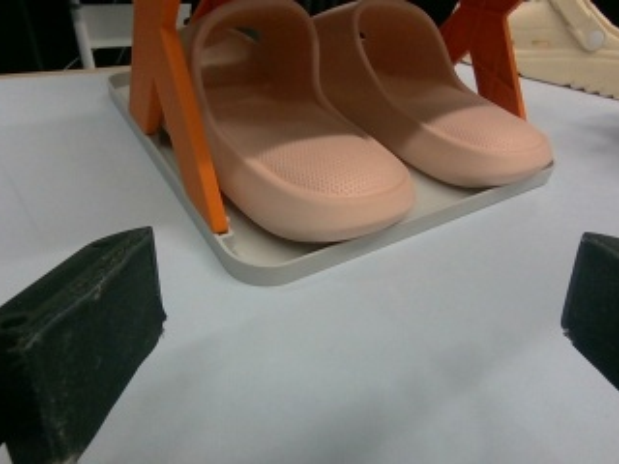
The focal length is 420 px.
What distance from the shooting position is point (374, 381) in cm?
15.1

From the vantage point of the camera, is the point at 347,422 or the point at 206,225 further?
the point at 206,225

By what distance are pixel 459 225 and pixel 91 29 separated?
1.803m

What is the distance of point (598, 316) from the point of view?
0.267ft

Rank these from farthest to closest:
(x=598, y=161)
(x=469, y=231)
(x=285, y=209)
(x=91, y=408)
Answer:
1. (x=598, y=161)
2. (x=469, y=231)
3. (x=285, y=209)
4. (x=91, y=408)

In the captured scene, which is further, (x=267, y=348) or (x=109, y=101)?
(x=109, y=101)

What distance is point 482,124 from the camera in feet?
0.837

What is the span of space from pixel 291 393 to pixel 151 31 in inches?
6.42

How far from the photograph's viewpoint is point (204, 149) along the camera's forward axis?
186 mm

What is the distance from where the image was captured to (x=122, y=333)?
76 millimetres

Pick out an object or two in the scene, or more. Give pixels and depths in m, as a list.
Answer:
- pink slides (364,140): 0.225 m

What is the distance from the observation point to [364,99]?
0.916ft

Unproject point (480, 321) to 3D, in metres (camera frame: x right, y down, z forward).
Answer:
(0.074, 0.039, 0.178)

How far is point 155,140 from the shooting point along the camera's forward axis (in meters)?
0.256

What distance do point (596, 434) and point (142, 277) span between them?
0.156 m

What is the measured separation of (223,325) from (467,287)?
111 millimetres

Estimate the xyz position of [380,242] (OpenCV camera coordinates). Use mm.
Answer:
(35, 5, 209)

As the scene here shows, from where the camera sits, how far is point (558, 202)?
10.31 inches
